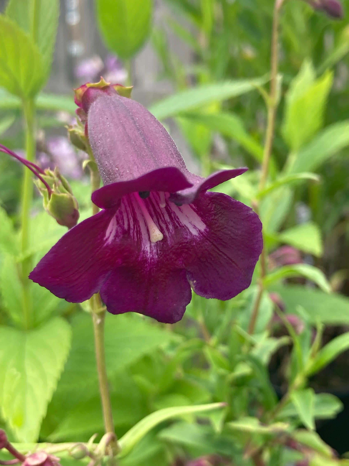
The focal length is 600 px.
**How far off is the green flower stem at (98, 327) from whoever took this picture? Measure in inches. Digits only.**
3.9

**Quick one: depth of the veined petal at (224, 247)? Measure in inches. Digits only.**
3.8

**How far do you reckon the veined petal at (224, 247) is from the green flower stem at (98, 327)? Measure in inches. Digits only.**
1.0

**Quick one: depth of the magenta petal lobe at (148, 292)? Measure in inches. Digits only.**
3.8

